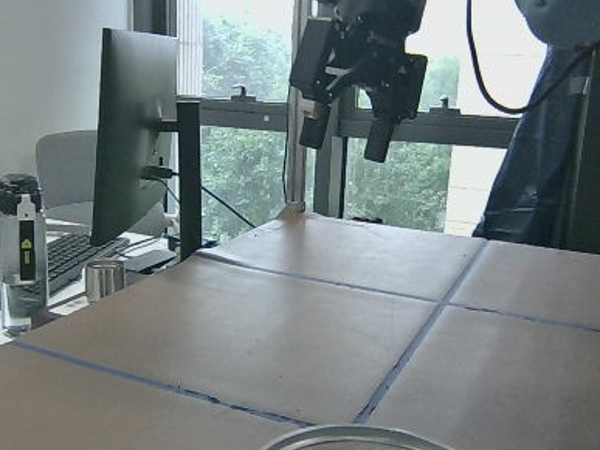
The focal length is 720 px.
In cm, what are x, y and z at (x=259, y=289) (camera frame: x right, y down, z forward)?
(-5.8, 9.2, 102.4)

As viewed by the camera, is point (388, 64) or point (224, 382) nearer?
point (388, 64)

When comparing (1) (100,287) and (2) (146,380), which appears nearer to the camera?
(2) (146,380)

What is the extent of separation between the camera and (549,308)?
1008 millimetres

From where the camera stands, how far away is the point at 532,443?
645 mm

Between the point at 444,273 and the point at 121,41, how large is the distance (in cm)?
60.0

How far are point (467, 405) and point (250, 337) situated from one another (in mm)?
265

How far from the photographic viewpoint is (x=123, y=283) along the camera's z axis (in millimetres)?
1034

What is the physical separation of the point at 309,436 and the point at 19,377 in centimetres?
57.3

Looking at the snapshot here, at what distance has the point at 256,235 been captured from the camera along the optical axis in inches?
52.08

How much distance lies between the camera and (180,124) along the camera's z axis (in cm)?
125.7

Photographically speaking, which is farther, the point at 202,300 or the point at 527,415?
the point at 202,300

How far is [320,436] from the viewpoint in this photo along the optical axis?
0.725 ft

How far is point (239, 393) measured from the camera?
704 mm

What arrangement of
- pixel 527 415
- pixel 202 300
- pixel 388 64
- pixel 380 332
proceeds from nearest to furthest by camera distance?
1. pixel 388 64
2. pixel 527 415
3. pixel 380 332
4. pixel 202 300

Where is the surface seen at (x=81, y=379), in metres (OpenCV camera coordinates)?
(-0.220, 0.155, 0.713)

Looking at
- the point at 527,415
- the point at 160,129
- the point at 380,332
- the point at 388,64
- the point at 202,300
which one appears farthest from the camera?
the point at 160,129

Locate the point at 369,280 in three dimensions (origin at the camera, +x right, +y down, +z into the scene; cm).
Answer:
(10.4, 8.3, 109.2)

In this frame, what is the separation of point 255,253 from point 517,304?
42.4cm

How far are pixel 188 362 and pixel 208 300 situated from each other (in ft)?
0.67

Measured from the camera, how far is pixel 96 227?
1039mm

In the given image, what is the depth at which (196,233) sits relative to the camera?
1.31 metres

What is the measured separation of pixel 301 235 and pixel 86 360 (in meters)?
0.64
